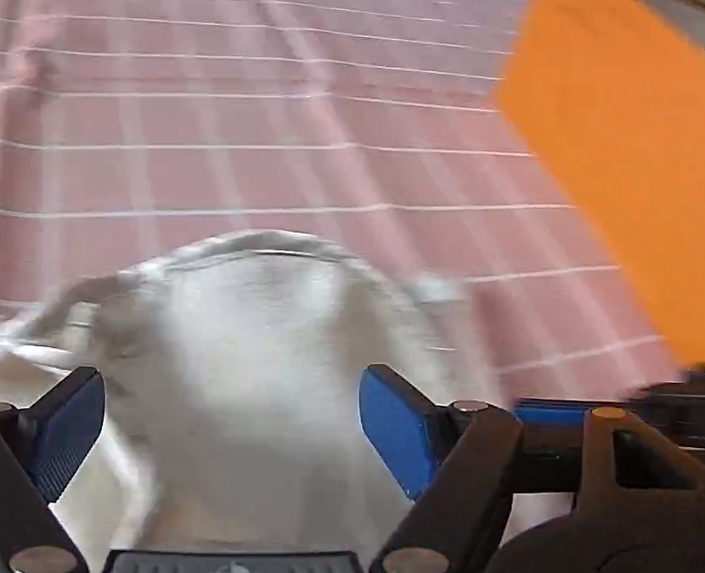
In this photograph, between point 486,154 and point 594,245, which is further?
point 486,154

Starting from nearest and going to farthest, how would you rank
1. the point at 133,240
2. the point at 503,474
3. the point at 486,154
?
the point at 503,474, the point at 133,240, the point at 486,154

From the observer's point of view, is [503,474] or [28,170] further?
[28,170]

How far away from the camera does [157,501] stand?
14.9 centimetres

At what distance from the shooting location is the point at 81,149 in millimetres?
263

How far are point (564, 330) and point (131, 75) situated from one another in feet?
0.84

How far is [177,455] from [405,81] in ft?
1.00

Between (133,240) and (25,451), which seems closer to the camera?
(25,451)

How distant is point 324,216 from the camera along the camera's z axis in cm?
27.7

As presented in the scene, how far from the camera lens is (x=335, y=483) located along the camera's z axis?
169mm

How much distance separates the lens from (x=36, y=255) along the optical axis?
0.21 meters

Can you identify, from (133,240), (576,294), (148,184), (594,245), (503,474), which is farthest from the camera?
(594,245)

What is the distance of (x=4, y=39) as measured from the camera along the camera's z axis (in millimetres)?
311

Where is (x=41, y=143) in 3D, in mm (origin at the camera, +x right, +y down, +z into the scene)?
(-141, -65, 258)

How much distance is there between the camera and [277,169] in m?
0.29

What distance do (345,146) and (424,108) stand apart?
8.0 centimetres

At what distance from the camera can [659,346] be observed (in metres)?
0.28

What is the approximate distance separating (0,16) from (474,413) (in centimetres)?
38.0

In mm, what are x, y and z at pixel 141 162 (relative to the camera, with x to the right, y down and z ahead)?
(-94, -55, 268)

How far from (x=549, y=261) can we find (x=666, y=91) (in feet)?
0.33

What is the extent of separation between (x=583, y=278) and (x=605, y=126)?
0.08m

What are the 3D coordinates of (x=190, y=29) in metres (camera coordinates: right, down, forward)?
(-0.100, -0.164, 0.370)

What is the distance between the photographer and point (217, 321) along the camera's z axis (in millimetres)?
184
